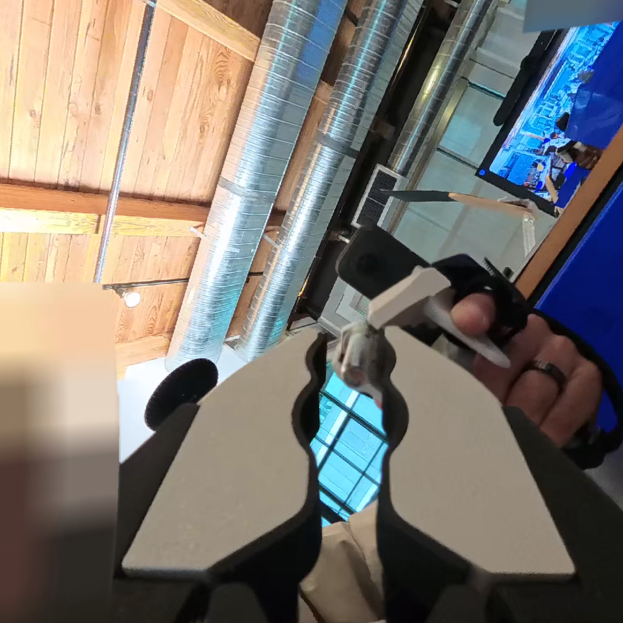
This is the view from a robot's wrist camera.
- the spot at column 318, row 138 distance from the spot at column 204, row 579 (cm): 382
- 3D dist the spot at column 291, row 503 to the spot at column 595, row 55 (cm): 430
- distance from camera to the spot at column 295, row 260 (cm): 395
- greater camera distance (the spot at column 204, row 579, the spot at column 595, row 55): spot at column 595, row 55
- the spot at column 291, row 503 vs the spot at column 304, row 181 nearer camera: spot at column 291, row 503
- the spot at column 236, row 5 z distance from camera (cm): 316
